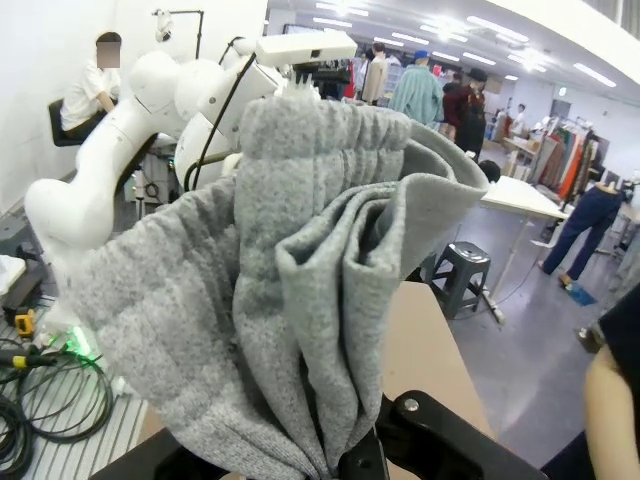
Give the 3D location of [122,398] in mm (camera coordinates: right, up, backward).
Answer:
(-414, -313, -637)

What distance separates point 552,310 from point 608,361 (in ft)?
8.779

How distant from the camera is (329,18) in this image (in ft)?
17.016

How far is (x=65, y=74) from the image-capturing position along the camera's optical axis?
2390 mm

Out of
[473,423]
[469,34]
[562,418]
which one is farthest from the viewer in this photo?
[469,34]

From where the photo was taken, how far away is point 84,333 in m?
0.677

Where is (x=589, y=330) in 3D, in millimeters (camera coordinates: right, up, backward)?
(2075, -629, -2202)

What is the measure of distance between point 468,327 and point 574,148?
3.433 m

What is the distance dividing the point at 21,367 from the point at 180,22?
89.83 inches

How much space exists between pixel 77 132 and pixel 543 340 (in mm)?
3670

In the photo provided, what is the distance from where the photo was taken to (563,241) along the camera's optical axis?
276.6 centimetres

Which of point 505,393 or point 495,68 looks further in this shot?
point 495,68

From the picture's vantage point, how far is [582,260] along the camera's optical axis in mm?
2660

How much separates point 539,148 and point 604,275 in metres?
1.993

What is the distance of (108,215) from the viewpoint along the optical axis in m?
0.603

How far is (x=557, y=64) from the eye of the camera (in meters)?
4.433

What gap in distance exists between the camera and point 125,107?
0.606 meters

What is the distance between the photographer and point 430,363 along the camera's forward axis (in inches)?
27.11

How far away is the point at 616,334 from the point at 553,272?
335.4 cm

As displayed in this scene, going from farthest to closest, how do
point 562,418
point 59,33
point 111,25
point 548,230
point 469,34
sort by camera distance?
point 469,34
point 548,230
point 111,25
point 59,33
point 562,418

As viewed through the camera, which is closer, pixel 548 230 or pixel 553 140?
pixel 548 230

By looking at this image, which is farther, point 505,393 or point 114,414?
point 505,393

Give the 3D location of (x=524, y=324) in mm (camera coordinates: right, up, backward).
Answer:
(1485, -550, -2315)
